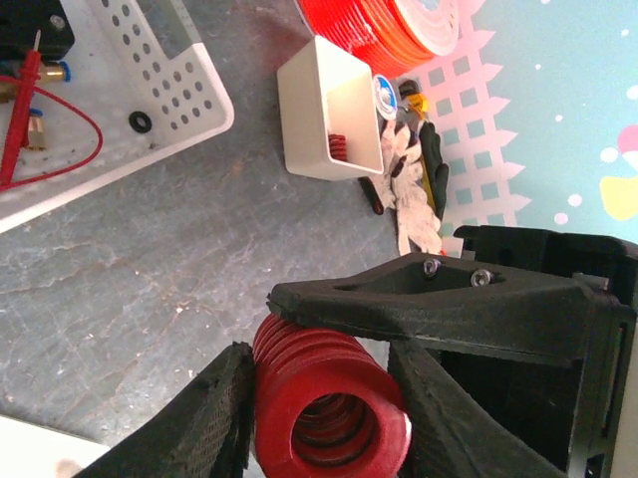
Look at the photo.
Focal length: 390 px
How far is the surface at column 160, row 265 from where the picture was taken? Depth: 33.3 cm.
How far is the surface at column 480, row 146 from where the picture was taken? Depth: 75.7 cm.
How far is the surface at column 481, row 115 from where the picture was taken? Depth: 74.2 cm.
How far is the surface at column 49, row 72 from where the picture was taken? Depth: 27.3 cm.
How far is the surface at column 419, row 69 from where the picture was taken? Depth: 79.2 cm.
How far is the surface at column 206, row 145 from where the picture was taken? Depth: 38.6 cm.
